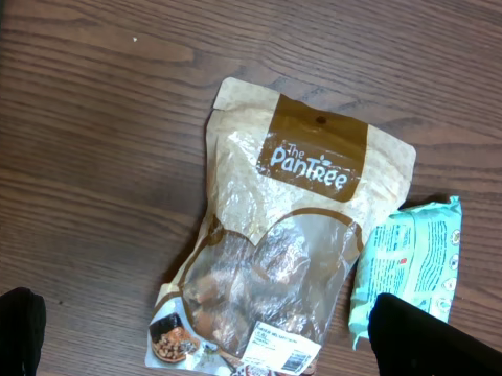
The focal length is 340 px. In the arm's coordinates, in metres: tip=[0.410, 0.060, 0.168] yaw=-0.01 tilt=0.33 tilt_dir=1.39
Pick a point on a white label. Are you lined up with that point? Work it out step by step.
White label: pixel (281, 351)
Where the gripper would land: (188, 202)
Offset right in the image ≈ 0.068 m
Offset up in the image ≈ -0.104 m
Image right, in the arm's axes = (cos(yaw), sin(yaw)) = (cos(-0.01), sin(-0.01)) = (1.000, -0.010)
Image up, in the arm's axes = (-sin(yaw), cos(yaw)) = (0.010, 1.000)
Move = offset right × image right + offset up × image up = 0.068 × (1.000, -0.010) + (-0.104) × (0.010, 1.000) = (0.067, -0.105) m
Goal = tip + move = (0.410, 0.060) + (0.067, -0.105) = (0.477, -0.045) m
Length of the move = √(0.067² + (-0.105)²) = 0.125 m
Lined up (within 0.02 m)? 0.125 ≥ 0.02, so no
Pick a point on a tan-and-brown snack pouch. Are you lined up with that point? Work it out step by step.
Tan-and-brown snack pouch: pixel (310, 171)
Where the gripper would land: (188, 202)
Offset right in the image ≈ 0.082 m
Offset up in the image ≈ 0.028 m
Image right, in the arm's axes = (cos(yaw), sin(yaw)) = (cos(-0.01), sin(-0.01)) = (1.000, -0.010)
Image up, in the arm's axes = (-sin(yaw), cos(yaw)) = (0.010, 1.000)
Move = offset right × image right + offset up × image up = 0.082 × (1.000, -0.010) + 0.028 × (0.010, 1.000) = (0.082, 0.027) m
Goal = tip + move = (0.410, 0.060) + (0.082, 0.027) = (0.492, 0.087) m
Length of the move = √(0.082² + 0.027²) = 0.086 m
Lined up (within 0.02 m)? 0.086 ≥ 0.02, so no
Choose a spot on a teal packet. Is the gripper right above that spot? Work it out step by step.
Teal packet: pixel (409, 256)
Where the gripper would land: (188, 202)
Offset right in the image ≈ 0.165 m
Offset up in the image ≈ -0.035 m
Image right, in the arm's axes = (cos(yaw), sin(yaw)) = (cos(-0.01), sin(-0.01)) = (1.000, -0.010)
Image up, in the arm's axes = (-sin(yaw), cos(yaw)) = (0.010, 1.000)
Move = offset right × image right + offset up × image up = 0.165 × (1.000, -0.010) + (-0.035) × (0.010, 1.000) = (0.165, -0.037) m
Goal = tip + move = (0.410, 0.060) + (0.165, -0.037) = (0.575, 0.023) m
Length of the move = √(0.165² + (-0.037)²) = 0.169 m
Lined up (within 0.02 m)? 0.169 ≥ 0.02, so no
